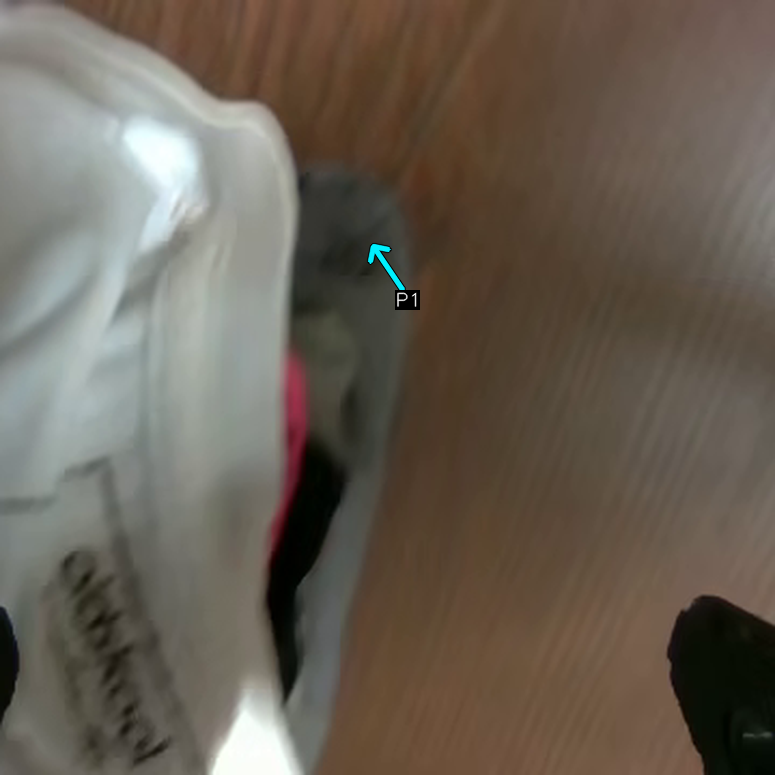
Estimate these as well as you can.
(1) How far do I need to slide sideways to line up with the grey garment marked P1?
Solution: Right 0.3 inches.
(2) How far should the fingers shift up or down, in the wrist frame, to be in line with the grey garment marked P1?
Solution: Up 0.9 inches.
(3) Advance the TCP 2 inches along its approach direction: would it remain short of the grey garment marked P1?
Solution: Yes.
